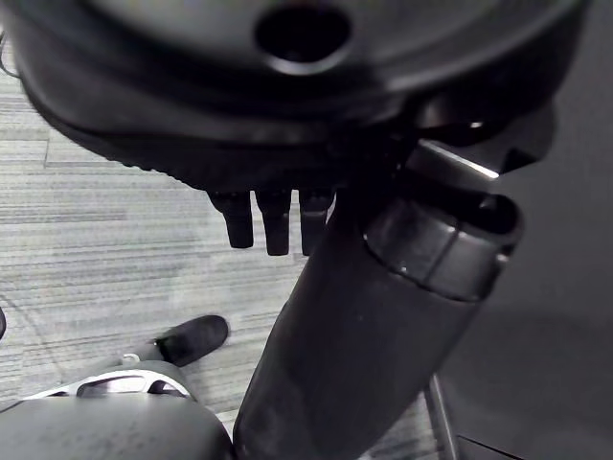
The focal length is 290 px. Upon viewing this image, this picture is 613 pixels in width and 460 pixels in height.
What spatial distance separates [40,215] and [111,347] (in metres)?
0.266

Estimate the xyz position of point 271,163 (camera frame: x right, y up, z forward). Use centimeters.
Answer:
(-1.1, 1.8, 6.7)

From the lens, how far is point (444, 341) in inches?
2.45

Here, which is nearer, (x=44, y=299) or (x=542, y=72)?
(x=542, y=72)

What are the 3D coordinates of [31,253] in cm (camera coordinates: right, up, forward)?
(-49.8, -2.1, 49.4)

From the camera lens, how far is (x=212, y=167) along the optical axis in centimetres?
6.9

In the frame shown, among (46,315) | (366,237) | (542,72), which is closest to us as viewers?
(542,72)

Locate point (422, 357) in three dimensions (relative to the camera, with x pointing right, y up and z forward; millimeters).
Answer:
(22, -26, 64)

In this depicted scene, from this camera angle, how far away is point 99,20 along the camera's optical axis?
4.0 cm

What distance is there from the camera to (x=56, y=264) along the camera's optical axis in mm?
499

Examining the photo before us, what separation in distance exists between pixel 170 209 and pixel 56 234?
0.190 m

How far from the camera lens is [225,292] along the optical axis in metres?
0.550

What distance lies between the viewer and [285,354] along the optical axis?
0.083 metres

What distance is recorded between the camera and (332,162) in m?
0.064

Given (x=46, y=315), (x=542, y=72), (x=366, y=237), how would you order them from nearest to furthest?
(x=542, y=72) → (x=366, y=237) → (x=46, y=315)

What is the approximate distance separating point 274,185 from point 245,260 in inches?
20.33

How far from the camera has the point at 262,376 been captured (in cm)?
9.6

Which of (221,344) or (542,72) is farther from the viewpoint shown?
(221,344)

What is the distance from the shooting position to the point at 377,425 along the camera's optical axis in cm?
7.8

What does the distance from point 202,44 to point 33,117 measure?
2.483 ft

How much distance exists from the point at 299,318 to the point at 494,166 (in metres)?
0.056

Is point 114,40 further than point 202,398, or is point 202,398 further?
point 202,398

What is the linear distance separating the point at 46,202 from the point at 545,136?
707mm
